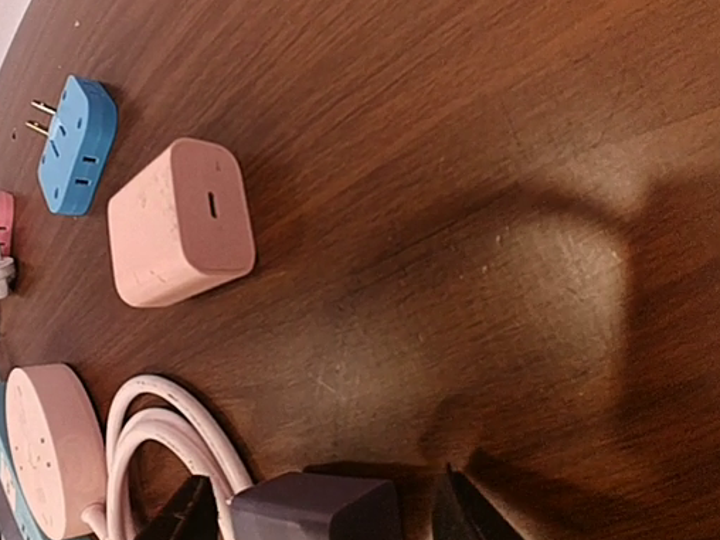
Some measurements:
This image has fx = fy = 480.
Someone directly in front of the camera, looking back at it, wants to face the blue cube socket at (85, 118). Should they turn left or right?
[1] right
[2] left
[1] right
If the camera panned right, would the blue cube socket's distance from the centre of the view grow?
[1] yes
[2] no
[1] yes
